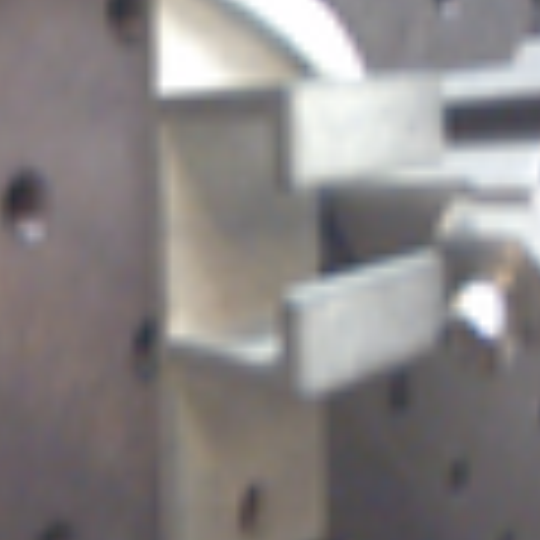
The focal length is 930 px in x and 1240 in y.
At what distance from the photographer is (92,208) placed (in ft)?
0.383

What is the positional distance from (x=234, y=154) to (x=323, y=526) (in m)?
0.048

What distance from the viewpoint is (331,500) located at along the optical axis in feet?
0.495

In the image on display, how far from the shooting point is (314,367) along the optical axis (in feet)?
0.346

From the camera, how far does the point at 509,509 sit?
189mm

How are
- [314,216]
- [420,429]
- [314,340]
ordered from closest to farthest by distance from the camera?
[314,340], [314,216], [420,429]

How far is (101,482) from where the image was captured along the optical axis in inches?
4.72

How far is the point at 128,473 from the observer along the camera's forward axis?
0.123m

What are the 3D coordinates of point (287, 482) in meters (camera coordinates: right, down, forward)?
(0.003, 0.024, 0.139)

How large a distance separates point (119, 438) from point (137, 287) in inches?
0.60

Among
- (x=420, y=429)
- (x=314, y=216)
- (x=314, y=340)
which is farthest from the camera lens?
(x=420, y=429)

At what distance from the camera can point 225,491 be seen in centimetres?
13.1

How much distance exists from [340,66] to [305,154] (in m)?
0.036

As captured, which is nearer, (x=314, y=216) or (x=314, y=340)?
(x=314, y=340)

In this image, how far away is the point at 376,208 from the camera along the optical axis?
129 millimetres

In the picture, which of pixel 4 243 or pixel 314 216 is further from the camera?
pixel 314 216

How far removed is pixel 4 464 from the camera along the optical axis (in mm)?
110

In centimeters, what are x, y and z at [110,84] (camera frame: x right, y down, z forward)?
(-2.0, -1.8, 11.7)

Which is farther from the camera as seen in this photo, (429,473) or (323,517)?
(429,473)

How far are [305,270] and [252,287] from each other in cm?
1.1

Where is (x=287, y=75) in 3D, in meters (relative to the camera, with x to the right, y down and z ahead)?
(0.003, -0.021, 0.134)

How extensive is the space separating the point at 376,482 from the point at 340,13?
6.0cm

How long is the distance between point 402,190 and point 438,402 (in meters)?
0.055
